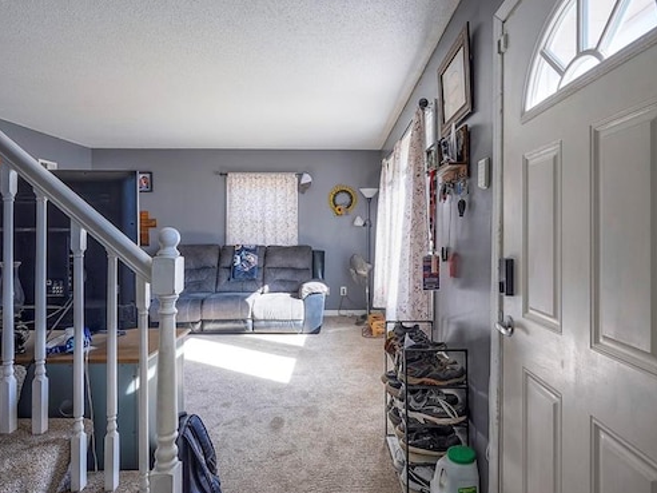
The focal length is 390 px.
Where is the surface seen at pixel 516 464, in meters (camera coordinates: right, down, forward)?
(0.65, 0.76, 1.33)

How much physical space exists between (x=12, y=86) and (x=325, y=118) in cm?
275

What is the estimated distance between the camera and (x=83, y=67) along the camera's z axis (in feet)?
9.89

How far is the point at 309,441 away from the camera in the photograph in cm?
236

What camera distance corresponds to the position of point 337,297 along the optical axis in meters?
6.03

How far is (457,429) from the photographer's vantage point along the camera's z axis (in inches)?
75.2

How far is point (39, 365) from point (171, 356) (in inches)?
18.2

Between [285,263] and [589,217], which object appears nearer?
[589,217]

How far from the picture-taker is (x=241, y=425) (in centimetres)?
258

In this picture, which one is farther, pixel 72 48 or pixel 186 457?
pixel 72 48

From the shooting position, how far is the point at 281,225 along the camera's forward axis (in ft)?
19.6

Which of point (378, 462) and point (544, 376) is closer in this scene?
point (544, 376)

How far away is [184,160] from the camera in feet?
20.0

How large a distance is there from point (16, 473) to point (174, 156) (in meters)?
5.51

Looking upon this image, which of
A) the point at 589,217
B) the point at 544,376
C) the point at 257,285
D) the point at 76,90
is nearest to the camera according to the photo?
the point at 589,217

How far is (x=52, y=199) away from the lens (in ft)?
4.13

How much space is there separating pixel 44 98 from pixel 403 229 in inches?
139

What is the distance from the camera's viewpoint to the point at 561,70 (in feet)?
3.61

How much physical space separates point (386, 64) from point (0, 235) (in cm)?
246

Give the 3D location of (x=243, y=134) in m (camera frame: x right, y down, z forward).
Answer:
(-1.08, -1.45, 5.08)

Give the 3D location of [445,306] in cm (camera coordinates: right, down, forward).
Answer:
(71, 36, 230)

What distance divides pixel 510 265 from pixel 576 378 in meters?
0.47

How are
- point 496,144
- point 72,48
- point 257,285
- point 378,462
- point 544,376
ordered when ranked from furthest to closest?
point 257,285 > point 72,48 > point 378,462 > point 496,144 > point 544,376
